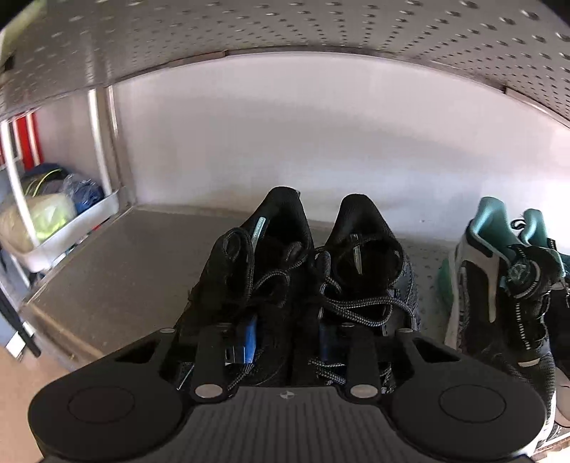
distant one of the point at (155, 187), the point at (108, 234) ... The point at (155, 187).
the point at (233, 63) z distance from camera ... 299 mm.
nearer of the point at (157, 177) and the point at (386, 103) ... The point at (386, 103).
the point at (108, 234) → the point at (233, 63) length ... 306 mm.
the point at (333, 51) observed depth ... 263 mm.
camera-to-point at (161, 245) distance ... 292 mm.
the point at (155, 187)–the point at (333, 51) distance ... 383 mm.
